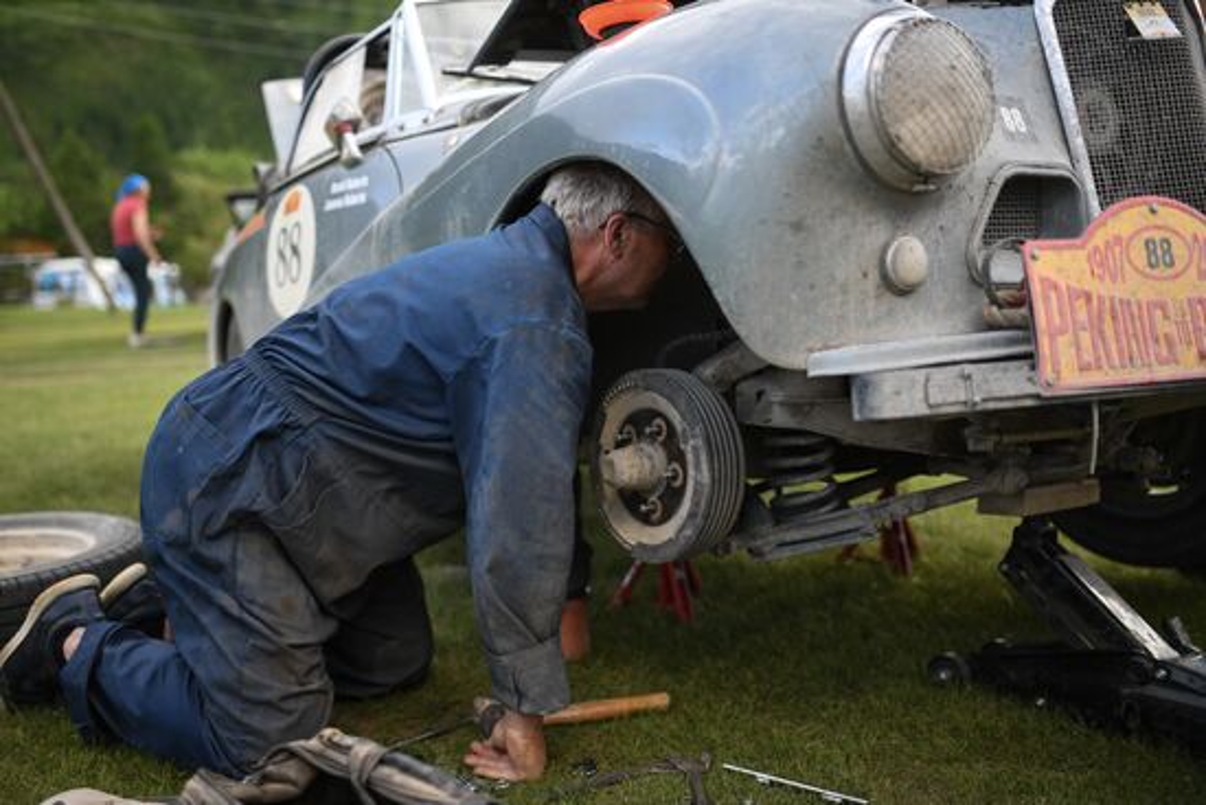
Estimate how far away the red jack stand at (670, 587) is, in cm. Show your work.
Opposite edges: (614, 591), (699, 591)
Physical size ≈ 23.1 cm
Size in the image = 699 - 614 = 85 px
Focal length ≈ 1250 px
Depth = focal length · physical size / size in the image = 1250 · 23.1 / 85 = 339.7 cm
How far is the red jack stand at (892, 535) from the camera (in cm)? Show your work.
Opposite edges: (895, 485), (841, 563)
Physical size ≈ 28.3 cm
Size in the image = √((895 - 841)² + (563 - 485)²) = 95 px
Depth = focal length · physical size / size in the image = 1250 · 28.3 / 95 = 372.4 cm
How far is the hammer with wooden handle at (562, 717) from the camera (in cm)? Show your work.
Opposite edges: (473, 713), (668, 707)
Physical size ≈ 40.6 cm
Size in the image = √((668 - 473)² + (713 - 707)²) = 195 px
Depth = focal length · physical size / size in the image = 1250 · 40.6 / 195 = 260.3 cm
